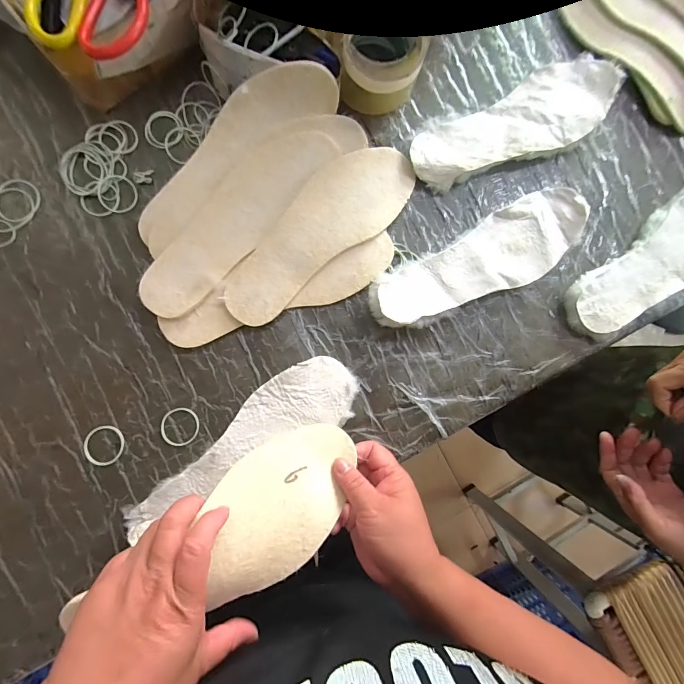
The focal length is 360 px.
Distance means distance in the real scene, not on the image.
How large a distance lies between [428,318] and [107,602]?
360mm

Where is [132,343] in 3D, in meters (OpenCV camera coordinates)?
(-0.238, 0.002, 0.403)

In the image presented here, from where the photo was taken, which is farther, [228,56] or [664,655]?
[664,655]

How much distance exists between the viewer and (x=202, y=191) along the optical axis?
0.398 meters

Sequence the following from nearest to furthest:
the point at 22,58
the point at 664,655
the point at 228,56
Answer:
the point at 228,56
the point at 22,58
the point at 664,655

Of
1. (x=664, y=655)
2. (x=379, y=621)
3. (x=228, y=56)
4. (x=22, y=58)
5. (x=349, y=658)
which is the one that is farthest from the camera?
(x=664, y=655)

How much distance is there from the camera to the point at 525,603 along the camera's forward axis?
105.6 centimetres

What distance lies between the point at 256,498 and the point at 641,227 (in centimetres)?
54.1

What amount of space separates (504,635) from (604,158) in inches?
21.10

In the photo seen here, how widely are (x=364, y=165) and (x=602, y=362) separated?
0.569 metres

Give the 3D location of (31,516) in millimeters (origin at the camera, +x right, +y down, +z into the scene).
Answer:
(-331, 186, 379)

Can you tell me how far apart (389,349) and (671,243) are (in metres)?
0.361

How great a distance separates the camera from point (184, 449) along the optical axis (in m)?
0.399

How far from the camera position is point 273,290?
0.403 m

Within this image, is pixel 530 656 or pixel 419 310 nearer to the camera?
pixel 530 656

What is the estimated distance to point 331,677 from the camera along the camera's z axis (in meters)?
0.210

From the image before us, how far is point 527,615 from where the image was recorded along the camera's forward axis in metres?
0.284

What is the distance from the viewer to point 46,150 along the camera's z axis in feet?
1.323

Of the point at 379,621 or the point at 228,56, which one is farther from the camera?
the point at 228,56

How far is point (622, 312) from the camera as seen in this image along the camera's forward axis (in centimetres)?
41.8

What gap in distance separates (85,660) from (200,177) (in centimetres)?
41.9

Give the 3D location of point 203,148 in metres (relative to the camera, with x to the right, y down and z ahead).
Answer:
(-0.157, -0.219, 0.402)

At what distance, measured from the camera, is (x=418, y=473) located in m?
1.253
